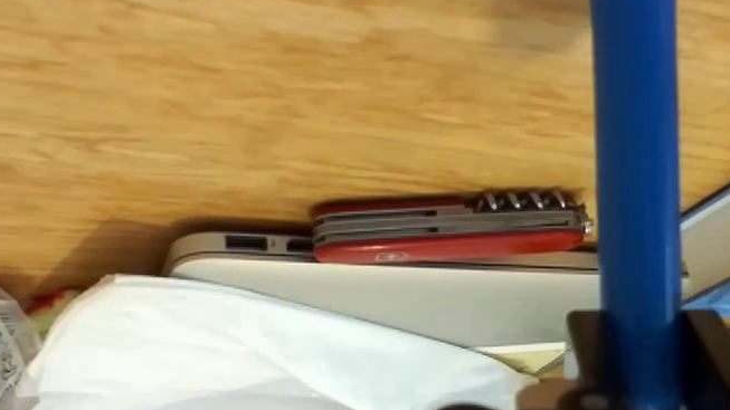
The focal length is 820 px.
**Question:** Depth to the marker at (636,155), please.
a) 6 in b) 3 in
**Answer:** a) 6 in

**Question:** I want the one farther from the camera, the point at (125,8) or the point at (446,175).
a) the point at (446,175) b) the point at (125,8)
**Answer:** a) the point at (446,175)

**Question:** farther from camera: the point at (138,111) or the point at (689,143)?
a) the point at (689,143) b) the point at (138,111)
**Answer:** a) the point at (689,143)

**Question:** I wonder if the point at (512,237) is further away from the camera than the point at (492,122).
a) No b) Yes
**Answer:** b) Yes

**Question:** Could you work out the distance between the point at (125,8) and the marker at (636,155)?
a) 2 in b) 4 in
**Answer:** b) 4 in

**Question:** depth of the point at (10,388)
a) 23 in b) 6 in c) 12 in
**Answer:** c) 12 in

**Question:** How distant is the point at (446,175) from the point at (689,143)?
a) 6 in b) 3 in
**Answer:** b) 3 in

